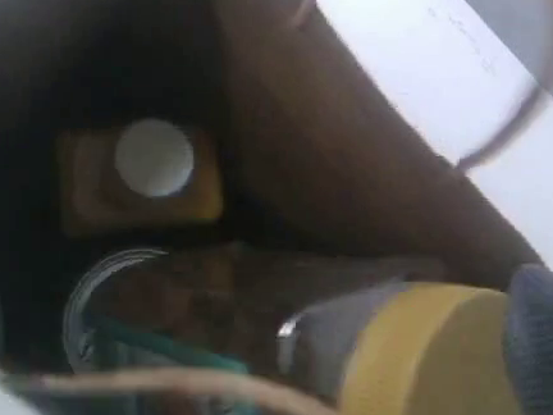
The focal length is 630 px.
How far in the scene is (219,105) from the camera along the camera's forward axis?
11.40 inches

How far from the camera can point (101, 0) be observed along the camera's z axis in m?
0.220

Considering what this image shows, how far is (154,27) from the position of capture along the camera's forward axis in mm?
254

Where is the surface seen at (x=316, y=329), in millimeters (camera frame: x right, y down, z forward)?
(12, 36, 196)

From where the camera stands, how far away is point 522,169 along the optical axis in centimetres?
56.8

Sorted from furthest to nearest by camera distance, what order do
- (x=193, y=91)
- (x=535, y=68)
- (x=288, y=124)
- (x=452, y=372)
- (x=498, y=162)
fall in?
(x=535, y=68), (x=498, y=162), (x=193, y=91), (x=288, y=124), (x=452, y=372)

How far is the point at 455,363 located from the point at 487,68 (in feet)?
1.507

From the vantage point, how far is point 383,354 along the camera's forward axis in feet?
0.571

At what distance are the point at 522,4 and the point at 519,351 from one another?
60.2cm

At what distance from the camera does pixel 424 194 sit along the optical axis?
22.3cm

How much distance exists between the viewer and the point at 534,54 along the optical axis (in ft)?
2.207

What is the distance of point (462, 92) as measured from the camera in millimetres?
562

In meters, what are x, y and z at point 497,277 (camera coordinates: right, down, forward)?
(0.072, 0.022, 0.215)

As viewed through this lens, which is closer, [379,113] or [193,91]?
[379,113]

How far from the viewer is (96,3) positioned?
219 millimetres

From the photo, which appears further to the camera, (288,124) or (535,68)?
(535,68)

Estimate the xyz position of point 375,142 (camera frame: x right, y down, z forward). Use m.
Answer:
(0.035, -0.023, 0.223)

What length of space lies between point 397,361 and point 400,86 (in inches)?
15.83

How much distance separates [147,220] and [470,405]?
166mm

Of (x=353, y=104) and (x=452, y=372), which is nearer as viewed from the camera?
(x=452, y=372)

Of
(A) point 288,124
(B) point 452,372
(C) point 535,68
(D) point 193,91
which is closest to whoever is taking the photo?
(B) point 452,372

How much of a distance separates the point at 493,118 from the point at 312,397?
1.456 feet

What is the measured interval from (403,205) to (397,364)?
0.078 meters
